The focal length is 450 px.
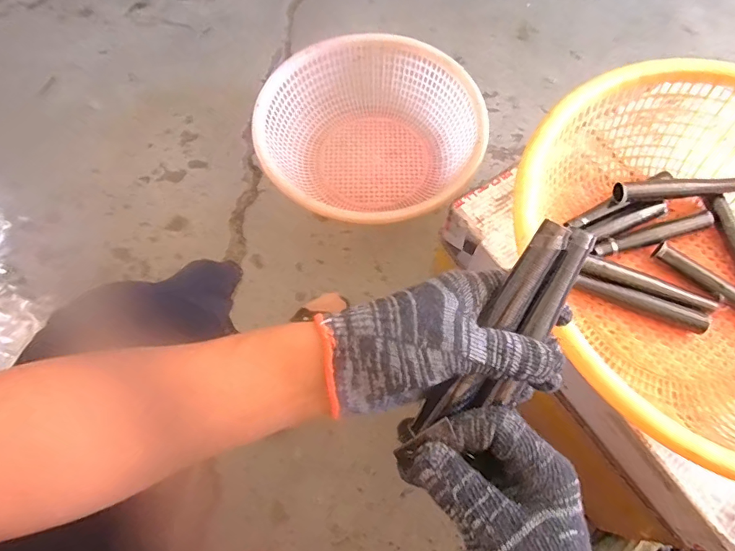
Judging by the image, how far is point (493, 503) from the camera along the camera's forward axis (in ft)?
0.72

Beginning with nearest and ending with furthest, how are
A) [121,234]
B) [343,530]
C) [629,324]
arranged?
[629,324] < [343,530] < [121,234]

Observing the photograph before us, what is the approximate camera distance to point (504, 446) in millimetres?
237

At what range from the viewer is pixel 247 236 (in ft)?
2.77

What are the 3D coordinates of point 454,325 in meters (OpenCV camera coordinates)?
(0.046, 0.026, 0.231)

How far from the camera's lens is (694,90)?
1.513ft

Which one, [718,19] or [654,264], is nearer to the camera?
[654,264]

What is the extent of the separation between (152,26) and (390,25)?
0.54 meters

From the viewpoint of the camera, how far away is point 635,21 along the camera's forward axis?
40.25 inches

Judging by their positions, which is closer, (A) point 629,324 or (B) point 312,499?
(A) point 629,324

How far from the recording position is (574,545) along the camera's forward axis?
210mm

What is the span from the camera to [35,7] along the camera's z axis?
3.555 ft

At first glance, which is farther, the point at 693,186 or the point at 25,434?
the point at 693,186

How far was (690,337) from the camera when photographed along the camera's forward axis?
45.9 cm

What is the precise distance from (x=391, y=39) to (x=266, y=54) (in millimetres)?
302

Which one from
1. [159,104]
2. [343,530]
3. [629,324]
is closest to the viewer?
[629,324]

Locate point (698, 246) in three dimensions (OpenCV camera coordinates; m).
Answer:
(0.391, -0.035, 0.500)

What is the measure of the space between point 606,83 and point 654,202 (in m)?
0.15

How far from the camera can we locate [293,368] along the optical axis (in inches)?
9.42

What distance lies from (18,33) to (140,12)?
269 mm

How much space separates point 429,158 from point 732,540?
734mm

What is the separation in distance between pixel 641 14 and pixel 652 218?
0.84 metres

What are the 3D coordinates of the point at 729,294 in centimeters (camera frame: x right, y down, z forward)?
(38.5, 2.0, 44.8)
